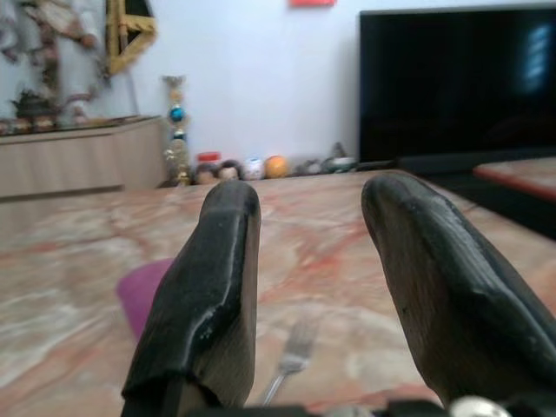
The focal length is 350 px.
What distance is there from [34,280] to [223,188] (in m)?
0.494

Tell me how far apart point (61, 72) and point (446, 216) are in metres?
1.372

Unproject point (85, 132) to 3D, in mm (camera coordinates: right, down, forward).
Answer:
(-503, -192, 905)

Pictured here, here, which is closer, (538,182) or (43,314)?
(43,314)

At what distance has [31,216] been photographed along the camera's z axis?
0.962m

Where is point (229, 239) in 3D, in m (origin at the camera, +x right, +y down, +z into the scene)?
(-0.009, 0.006, 0.066)

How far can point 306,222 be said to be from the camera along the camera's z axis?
589 millimetres

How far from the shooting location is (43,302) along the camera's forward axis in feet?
1.326

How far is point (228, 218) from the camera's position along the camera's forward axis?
0.237 ft

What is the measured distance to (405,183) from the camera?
85mm

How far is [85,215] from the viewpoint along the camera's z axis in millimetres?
741

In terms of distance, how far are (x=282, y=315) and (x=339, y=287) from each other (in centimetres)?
7.8

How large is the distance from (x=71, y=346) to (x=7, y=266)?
0.277 metres

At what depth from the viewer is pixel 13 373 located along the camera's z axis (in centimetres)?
29.8

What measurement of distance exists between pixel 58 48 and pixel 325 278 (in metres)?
1.191

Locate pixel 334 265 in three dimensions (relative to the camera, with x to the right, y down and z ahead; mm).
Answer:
(71, 75, 441)

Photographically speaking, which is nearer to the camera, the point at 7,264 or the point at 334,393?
the point at 334,393

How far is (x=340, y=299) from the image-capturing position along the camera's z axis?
369 millimetres

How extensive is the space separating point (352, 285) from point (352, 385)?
14.4 cm

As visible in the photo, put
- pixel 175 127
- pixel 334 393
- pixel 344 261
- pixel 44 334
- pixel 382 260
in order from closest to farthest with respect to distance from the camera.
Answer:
pixel 382 260, pixel 334 393, pixel 44 334, pixel 344 261, pixel 175 127

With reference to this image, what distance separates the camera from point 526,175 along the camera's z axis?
2.729 ft

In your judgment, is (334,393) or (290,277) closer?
(334,393)

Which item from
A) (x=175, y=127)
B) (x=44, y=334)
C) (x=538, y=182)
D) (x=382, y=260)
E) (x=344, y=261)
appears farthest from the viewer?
(x=175, y=127)
